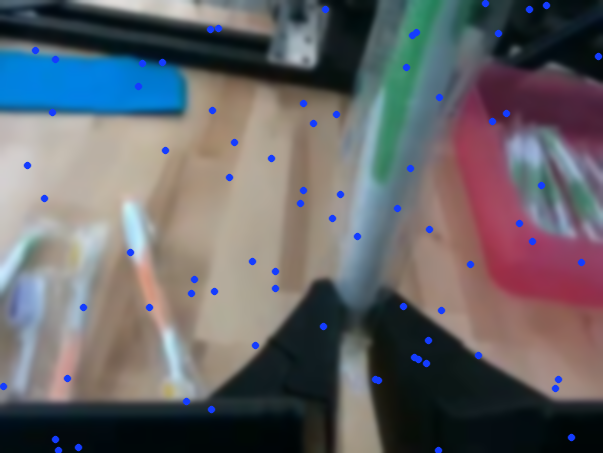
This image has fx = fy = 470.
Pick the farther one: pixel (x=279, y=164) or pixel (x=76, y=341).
Seen from the camera, of pixel (x=279, y=164) and pixel (x=76, y=341) the further one is pixel (x=279, y=164).
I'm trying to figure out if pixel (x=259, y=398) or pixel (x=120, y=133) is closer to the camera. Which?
Pixel (x=259, y=398) and pixel (x=120, y=133) differ in depth, and the closer of them is pixel (x=259, y=398).
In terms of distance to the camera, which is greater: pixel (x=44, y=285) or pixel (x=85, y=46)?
Of the two, pixel (x=44, y=285) and pixel (x=85, y=46), the farther is pixel (x=85, y=46).
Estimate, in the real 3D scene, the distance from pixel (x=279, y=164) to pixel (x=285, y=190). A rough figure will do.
The distance separating pixel (x=279, y=164) and pixel (x=285, y=190) is roughly 3 cm.
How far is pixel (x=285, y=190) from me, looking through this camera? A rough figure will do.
From where the picture was taken, pixel (x=285, y=190) is about 38 cm away.
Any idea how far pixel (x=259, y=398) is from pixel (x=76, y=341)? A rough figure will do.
The vector from pixel (x=259, y=398) to pixel (x=76, y=341) has a length of 23 cm.
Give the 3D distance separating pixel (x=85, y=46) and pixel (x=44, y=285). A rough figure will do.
From pixel (x=85, y=46) to pixel (x=44, y=285) it is 32 cm.
